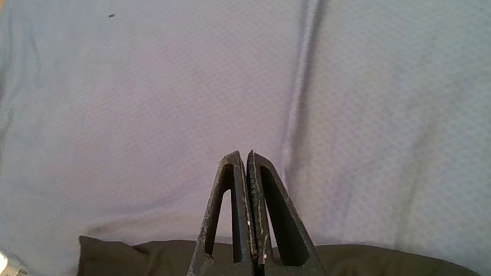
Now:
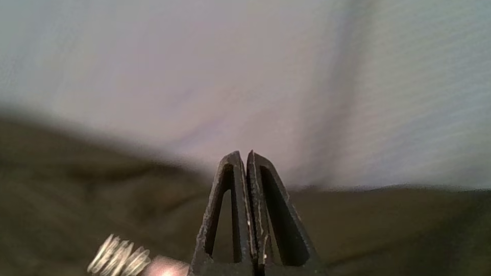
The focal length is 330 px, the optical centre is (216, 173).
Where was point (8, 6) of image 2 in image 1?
[28, 90]
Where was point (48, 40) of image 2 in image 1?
[60, 116]
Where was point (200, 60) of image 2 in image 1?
[186, 129]
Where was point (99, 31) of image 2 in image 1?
[103, 108]
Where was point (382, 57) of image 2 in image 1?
[325, 123]
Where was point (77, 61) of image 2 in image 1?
[85, 132]
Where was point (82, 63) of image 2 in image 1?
[89, 134]
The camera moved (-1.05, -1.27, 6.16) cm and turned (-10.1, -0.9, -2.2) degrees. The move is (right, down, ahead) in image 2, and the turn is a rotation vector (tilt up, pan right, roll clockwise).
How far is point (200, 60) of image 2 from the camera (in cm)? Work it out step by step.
In image 1: (186, 129)
Lens distortion: small
With the camera's turn undone = (186, 129) rotated by (10.1, 0.9, 2.2) degrees = (193, 67)
Parallax in x = 193 - 200 = -7 px, too small to triangulate
Estimated depth ~ 31.3 cm
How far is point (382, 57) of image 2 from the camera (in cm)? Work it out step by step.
In image 1: (325, 123)
Lens distortion: small
With the camera's turn undone = (325, 123) rotated by (10.1, 0.9, 2.2) degrees = (339, 65)
Parallax in x = 339 - 382 = -43 px
Pixels from centre = 339 - 216 = 123 px
Depth = (focal length * move right - pixels from centre * move ahead) / parallax = (330 * (-1.05) - 123 * 6.16) / (-43) = (-346.5 - 757.68) / (-43) = -1104.18 / (-43) = 25.7 cm
